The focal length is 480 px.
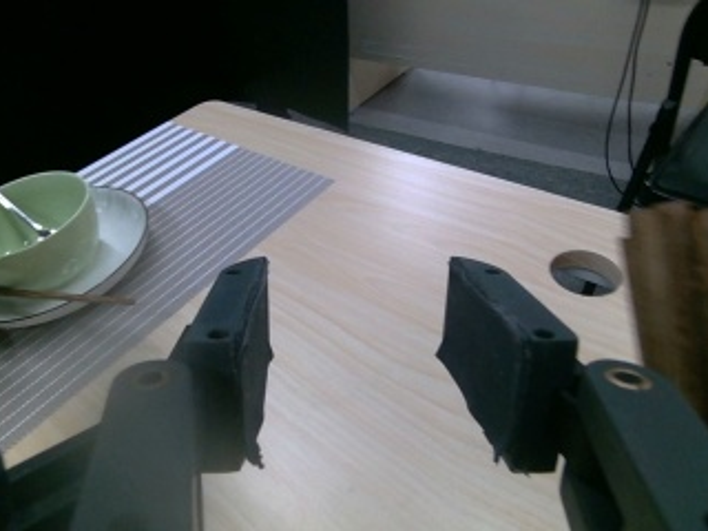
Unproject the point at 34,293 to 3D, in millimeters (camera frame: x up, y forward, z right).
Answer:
(-22, 362, -255)

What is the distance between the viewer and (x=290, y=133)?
58.4cm

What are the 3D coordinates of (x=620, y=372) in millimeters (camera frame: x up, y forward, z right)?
(-16, 74, 39)

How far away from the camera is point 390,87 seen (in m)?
2.148

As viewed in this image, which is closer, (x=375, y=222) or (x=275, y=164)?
(x=375, y=222)

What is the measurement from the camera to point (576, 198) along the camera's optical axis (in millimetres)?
1495

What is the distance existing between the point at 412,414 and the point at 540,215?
0.224 metres

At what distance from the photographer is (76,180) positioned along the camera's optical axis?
410mm

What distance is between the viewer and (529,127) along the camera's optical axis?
174.3cm

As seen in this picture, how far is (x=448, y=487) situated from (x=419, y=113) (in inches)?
72.52

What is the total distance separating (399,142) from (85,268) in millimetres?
1516

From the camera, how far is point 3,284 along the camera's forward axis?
0.363 m

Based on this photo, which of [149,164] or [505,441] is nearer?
[505,441]

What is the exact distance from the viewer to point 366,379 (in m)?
0.326

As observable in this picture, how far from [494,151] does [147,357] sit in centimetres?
155.7

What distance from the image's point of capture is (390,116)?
1.955m

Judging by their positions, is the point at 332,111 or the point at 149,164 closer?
the point at 149,164

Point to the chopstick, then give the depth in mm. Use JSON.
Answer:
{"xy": [14, 293], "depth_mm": 361}
